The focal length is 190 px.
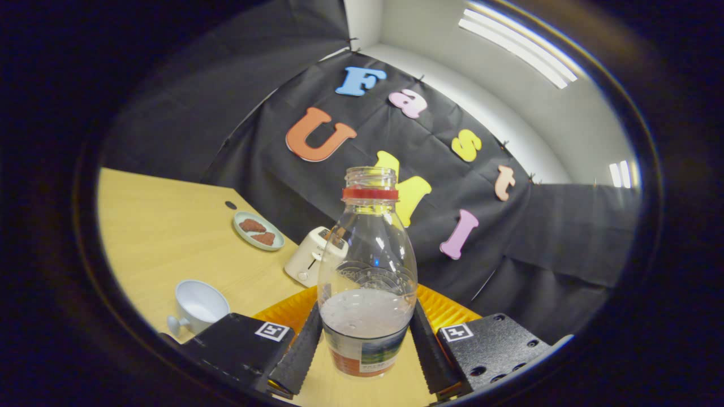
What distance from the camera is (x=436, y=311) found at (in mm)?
93

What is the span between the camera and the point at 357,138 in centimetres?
86.0

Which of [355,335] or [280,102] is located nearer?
[355,335]

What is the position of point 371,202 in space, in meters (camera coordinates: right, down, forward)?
(0.002, -0.005, 0.097)

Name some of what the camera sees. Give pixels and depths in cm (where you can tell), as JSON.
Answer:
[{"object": "small pale green plate", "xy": [258, 231], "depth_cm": 56.1}, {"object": "orange ribbed coaster", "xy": [447, 310]}, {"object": "bottle", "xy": [367, 283], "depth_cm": 9.1}, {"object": "worktop", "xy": [164, 237]}, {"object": "white cup", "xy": [198, 308]}, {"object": "cream toaster", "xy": [307, 260], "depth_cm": 45.4}]

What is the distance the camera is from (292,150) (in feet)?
2.628

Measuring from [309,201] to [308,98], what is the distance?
0.673 m

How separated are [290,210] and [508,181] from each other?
53.97 inches

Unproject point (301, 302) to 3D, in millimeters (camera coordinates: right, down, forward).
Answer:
(-46, 72, 107)

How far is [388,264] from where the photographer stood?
0.093 m

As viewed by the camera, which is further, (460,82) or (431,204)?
(460,82)

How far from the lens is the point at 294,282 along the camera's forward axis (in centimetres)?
44.4

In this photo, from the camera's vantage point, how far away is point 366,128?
0.870 m

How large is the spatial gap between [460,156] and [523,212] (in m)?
0.694

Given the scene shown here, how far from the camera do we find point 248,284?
0.315m

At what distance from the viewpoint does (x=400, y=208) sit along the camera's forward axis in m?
0.871

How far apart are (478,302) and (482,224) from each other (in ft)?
1.861

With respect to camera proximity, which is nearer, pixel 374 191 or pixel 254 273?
pixel 374 191
